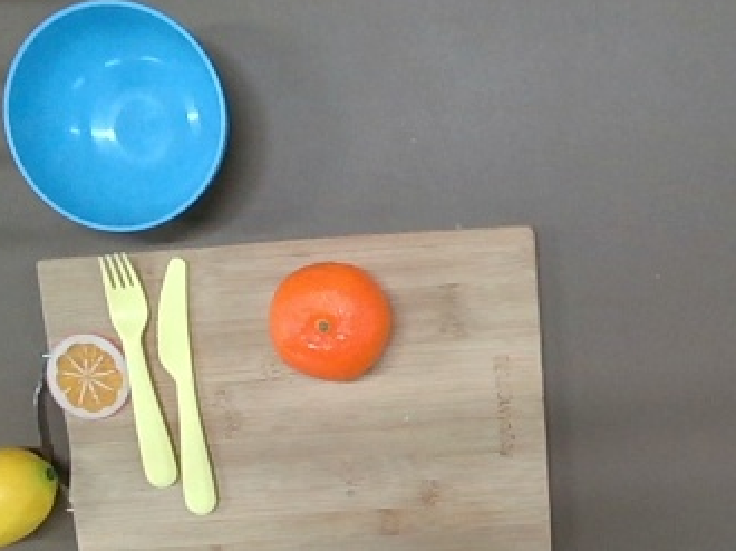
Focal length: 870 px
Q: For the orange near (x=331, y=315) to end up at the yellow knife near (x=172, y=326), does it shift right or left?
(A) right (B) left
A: (B) left
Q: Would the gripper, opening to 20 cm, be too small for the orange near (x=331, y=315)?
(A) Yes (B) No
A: (B) No
